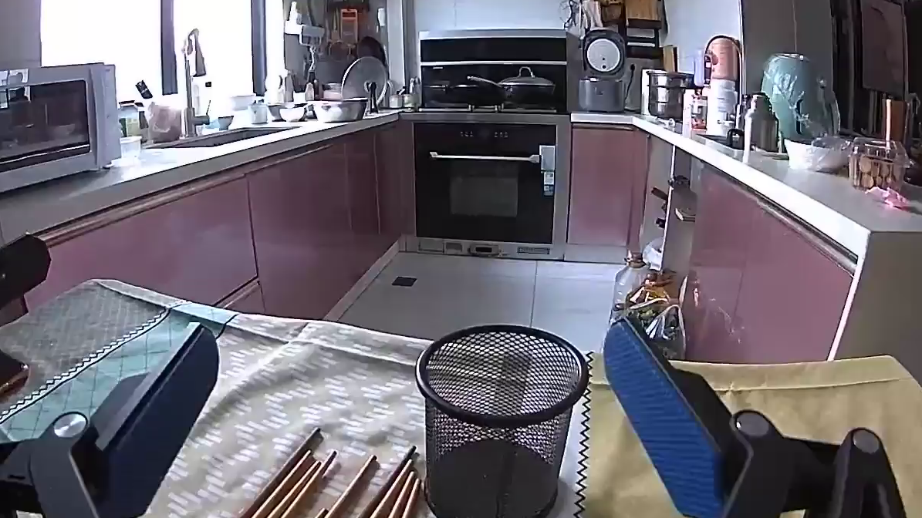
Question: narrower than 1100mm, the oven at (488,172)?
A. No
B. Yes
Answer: B

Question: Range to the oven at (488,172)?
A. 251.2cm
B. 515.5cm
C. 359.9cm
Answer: A

